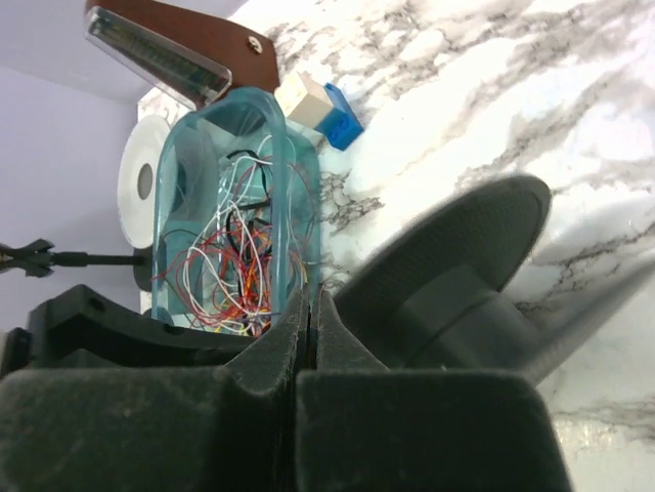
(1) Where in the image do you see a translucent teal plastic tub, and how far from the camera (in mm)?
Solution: (297, 196), 442 millimeters
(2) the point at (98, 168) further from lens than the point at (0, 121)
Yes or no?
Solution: Yes
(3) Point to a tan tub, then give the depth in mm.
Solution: Not in view
